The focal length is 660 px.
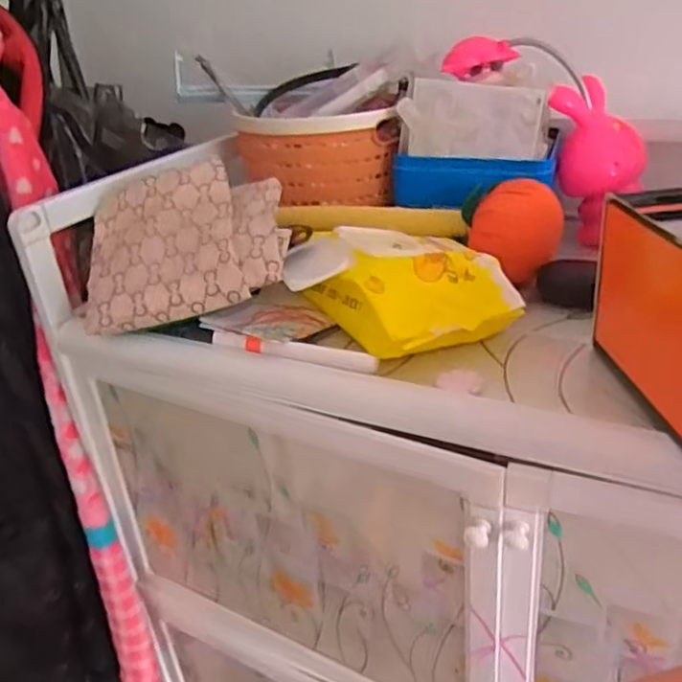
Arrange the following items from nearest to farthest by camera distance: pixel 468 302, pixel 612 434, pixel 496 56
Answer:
pixel 612 434
pixel 468 302
pixel 496 56

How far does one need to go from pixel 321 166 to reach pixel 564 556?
0.38 meters

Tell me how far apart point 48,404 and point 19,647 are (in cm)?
24.2

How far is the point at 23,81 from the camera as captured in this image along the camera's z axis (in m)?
0.62

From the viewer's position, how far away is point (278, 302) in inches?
19.76

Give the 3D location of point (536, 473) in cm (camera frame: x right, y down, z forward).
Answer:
(10.8, 7.3, 36.4)

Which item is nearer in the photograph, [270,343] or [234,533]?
[270,343]

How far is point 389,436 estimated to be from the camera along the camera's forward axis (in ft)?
1.35

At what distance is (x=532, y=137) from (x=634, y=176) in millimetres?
104

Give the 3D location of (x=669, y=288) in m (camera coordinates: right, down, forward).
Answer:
(0.194, -0.031, 0.390)

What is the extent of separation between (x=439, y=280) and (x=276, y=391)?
13.3cm

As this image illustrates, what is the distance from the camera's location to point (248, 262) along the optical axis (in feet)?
1.52

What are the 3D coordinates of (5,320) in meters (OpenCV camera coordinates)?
(-0.271, -0.017, 0.533)

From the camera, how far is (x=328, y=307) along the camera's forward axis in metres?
0.48

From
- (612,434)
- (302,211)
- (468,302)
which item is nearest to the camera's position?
(612,434)

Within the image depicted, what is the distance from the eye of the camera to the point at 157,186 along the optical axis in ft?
1.66

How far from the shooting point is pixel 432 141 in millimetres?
569

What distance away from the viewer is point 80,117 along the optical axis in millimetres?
668

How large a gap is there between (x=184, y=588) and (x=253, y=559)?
12.5cm

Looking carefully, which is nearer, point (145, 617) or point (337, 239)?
point (337, 239)

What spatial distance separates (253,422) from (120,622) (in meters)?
0.30

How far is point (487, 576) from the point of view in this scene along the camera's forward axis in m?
0.40

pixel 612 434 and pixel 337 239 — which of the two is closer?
pixel 612 434
